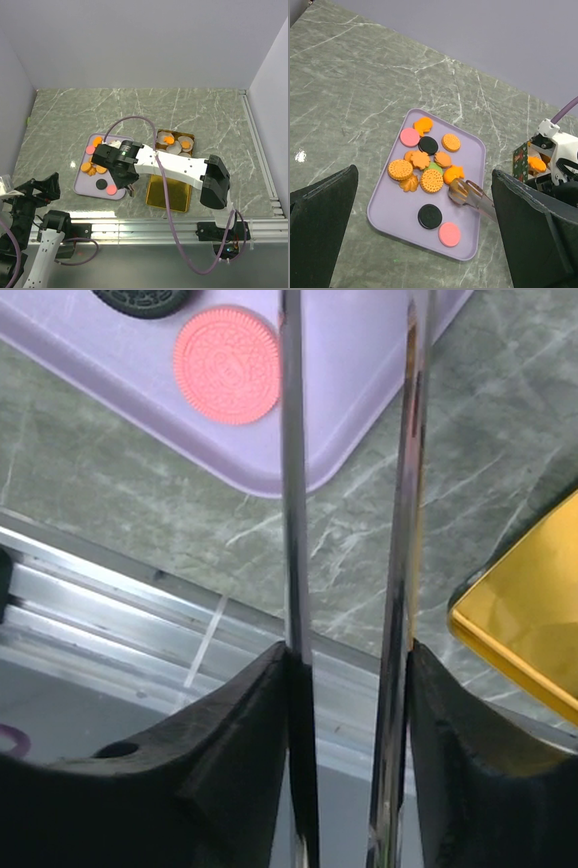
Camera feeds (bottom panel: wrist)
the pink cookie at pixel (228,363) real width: 43 mm
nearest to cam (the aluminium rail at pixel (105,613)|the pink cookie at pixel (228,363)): The pink cookie
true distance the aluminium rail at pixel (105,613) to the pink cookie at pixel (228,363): 157 mm
